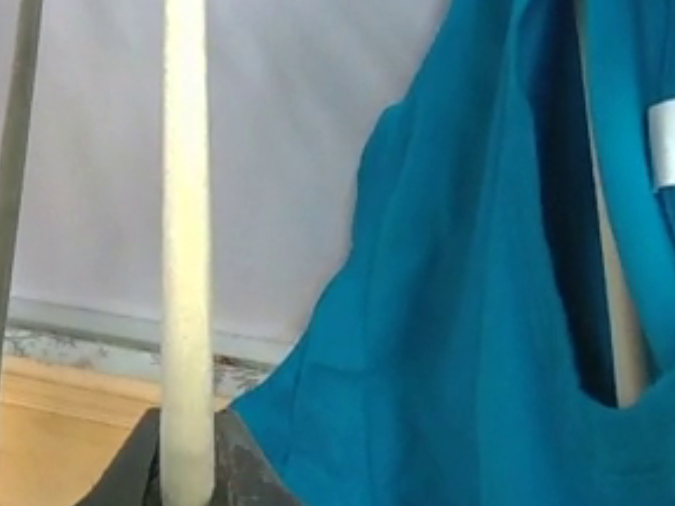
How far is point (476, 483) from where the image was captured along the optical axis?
0.484 m

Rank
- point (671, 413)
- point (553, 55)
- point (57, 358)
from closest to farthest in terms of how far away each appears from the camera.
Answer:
point (671, 413) < point (553, 55) < point (57, 358)

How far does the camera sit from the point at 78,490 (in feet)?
2.063

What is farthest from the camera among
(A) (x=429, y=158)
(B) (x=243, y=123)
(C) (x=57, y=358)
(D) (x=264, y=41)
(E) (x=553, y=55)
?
(C) (x=57, y=358)

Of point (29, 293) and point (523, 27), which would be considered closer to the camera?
point (523, 27)

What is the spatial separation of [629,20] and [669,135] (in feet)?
0.115

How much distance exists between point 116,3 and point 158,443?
440 mm

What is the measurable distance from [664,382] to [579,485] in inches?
2.27

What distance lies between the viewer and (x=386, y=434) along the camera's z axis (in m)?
0.563

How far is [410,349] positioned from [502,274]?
0.754 feet

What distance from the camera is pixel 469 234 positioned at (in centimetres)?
44.7

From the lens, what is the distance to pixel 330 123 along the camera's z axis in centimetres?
56.0

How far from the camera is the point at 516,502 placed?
0.271m

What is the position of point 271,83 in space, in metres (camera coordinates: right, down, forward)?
(-0.040, -0.098, 0.543)

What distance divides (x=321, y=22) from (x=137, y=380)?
0.288 meters

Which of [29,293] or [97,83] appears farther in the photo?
[29,293]

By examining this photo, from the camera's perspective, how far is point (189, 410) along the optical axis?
0.107m

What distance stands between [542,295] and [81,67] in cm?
36.4

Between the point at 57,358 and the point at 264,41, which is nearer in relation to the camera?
the point at 264,41

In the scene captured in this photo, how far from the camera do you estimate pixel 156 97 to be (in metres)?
0.565

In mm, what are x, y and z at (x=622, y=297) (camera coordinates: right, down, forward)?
(69, 11, 241)

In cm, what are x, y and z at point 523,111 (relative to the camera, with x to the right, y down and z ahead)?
(5.6, -4.3, 30.0)

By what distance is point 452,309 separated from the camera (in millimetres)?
483
